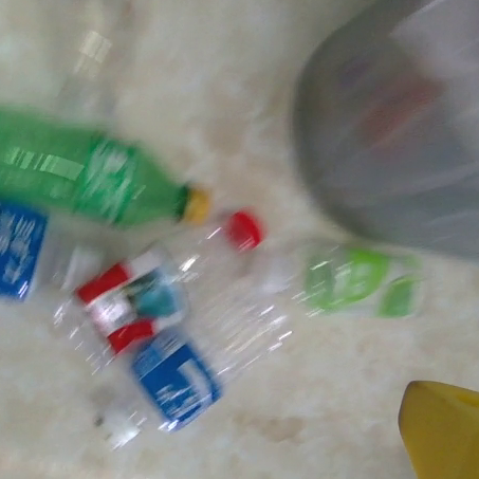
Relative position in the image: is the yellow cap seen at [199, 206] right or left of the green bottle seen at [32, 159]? right
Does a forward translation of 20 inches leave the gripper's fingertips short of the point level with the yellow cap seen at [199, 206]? nope
